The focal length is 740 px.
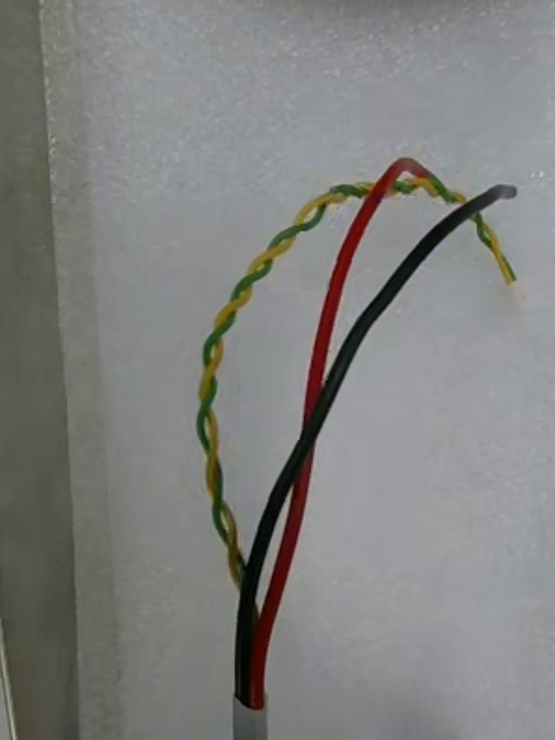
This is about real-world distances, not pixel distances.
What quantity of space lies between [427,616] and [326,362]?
59 millimetres

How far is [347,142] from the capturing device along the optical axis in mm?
131

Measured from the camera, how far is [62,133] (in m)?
0.137

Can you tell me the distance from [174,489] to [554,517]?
0.250 feet

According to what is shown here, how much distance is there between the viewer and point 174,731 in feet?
0.545

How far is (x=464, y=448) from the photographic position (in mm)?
142

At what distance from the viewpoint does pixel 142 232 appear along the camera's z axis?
0.140 meters

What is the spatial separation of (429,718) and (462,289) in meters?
0.095

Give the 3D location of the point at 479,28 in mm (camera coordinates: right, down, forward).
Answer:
(32, -55, 124)

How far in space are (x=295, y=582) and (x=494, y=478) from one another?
0.047 meters

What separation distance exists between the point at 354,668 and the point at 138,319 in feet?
0.289

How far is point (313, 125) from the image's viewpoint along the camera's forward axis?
0.430 feet

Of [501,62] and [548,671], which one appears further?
[548,671]

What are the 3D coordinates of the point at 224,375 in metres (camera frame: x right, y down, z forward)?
(-0.010, 0.001, 0.144)

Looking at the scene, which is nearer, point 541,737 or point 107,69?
point 107,69

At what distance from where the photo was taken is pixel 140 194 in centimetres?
13.8

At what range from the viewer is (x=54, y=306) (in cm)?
14.4

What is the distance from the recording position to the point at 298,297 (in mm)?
139

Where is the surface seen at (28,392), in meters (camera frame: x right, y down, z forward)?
(-0.048, 0.004, 0.142)

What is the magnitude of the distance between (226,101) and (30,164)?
37 millimetres
